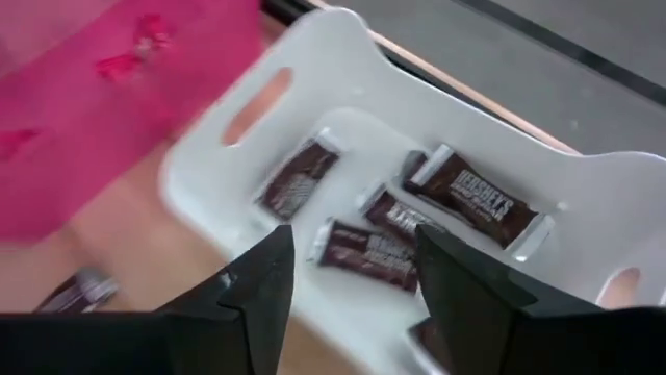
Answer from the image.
In the tool frame, what's the up-or-down component of the offset to the white basket at [311, 63] from the tool axis? Round it.
Up: 5 cm
What depth does the camera see the white basket at [311, 63] at? Round it.
Roughly 20 cm
Align with the white basket at [311, 63]: left or right?
Left
